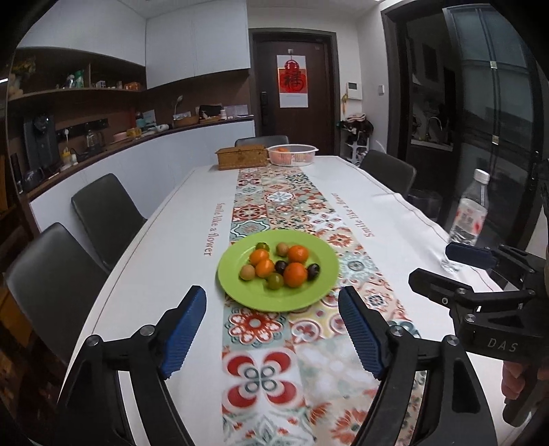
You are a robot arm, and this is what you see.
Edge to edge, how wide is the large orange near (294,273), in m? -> 0.038 meters
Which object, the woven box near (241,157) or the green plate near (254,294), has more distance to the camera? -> the woven box
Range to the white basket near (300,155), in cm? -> 98.4 centimeters
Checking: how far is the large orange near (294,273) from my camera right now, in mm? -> 331 millimeters
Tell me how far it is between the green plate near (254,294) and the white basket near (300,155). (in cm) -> 83.0 centimeters
